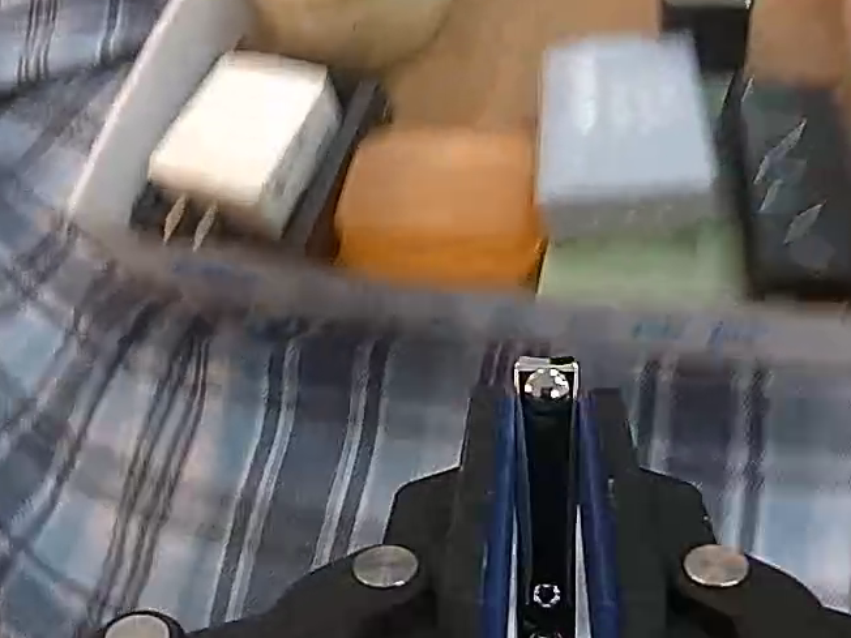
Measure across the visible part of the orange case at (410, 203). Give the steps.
Actual size ≈ 5.8 cm
Edge pixels: (339, 201), (536, 209)
Size in the image = √((536 - 339)² + (209 - 201)²) = 197 px
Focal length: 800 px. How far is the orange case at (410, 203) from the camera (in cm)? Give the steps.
Distance from the camera = focal length × actual size / size in the image = 800 × 5.8 / 197 = 23.6 cm
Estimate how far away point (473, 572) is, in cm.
8.0
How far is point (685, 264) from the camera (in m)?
0.216
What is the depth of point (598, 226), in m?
0.216
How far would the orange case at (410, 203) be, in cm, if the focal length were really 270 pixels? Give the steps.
Distance from the camera = focal length × actual size / size in the image = 270 × 5.8 / 197 = 7.9 cm
